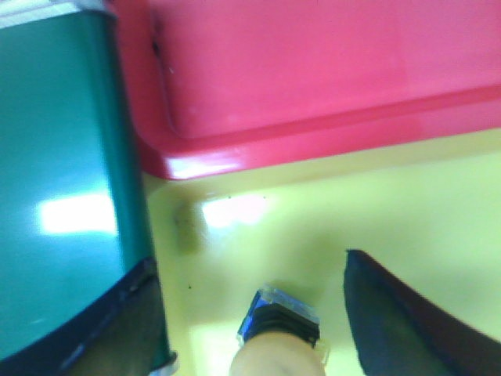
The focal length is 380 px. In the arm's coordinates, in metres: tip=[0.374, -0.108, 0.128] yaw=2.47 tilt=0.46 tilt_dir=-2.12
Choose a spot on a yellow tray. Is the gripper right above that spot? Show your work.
Yellow tray: pixel (418, 205)
Where the gripper would land: (268, 250)
Error right in the picture ≈ 0.086 m
Error up in the picture ≈ 0.024 m
Picture right, in the arm's axes = (cos(yaw), sin(yaw)) = (cos(2.47), sin(2.47)) = (-0.783, 0.622)
Picture up, in the arm's axes = (-sin(yaw), cos(yaw)) = (-0.622, -0.783)
Move = error right × picture right + error up × picture up = 0.086 × (-0.783, 0.622) + 0.024 × (-0.622, -0.783) = (-0.082, 0.035) m
Goal = tip + move = (0.374, -0.108) + (-0.082, 0.035) = (0.292, -0.073) m
Distance to move = √((-0.082)² + 0.035²) = 0.089 m
Lined up (within 0.02 m)? 0.089 ≥ 0.02, so no
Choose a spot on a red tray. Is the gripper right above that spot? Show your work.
Red tray: pixel (261, 82)
Where the gripper would land: (268, 250)
Error right in the picture ≈ -0.001 m
Error up in the picture ≈ 0.098 m
Picture right, in the arm's axes = (cos(yaw), sin(yaw)) = (cos(2.47), sin(2.47)) = (-0.783, 0.622)
Picture up, in the arm's axes = (-sin(yaw), cos(yaw)) = (-0.622, -0.783)
Move = error right × picture right + error up × picture up = -0.001 × (-0.783, 0.622) + 0.098 × (-0.622, -0.783) = (-0.060, -0.077) m
Goal = tip + move = (0.374, -0.108) + (-0.060, -0.077) = (0.314, -0.185) m
Distance to move = √((-0.060)² + (-0.077)²) = 0.098 m
Lined up (within 0.02 m)? 0.098 ≥ 0.02, so no
